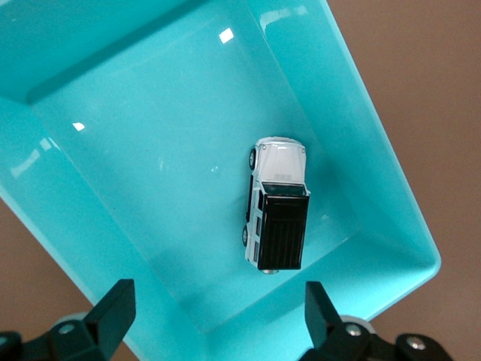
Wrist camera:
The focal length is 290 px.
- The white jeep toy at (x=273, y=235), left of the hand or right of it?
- right
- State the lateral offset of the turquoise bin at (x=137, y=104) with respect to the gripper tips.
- 86 mm to the left
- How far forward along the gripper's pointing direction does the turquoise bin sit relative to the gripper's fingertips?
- 123 mm
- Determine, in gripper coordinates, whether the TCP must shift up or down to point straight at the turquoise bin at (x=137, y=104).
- up
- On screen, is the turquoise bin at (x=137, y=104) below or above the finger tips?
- above
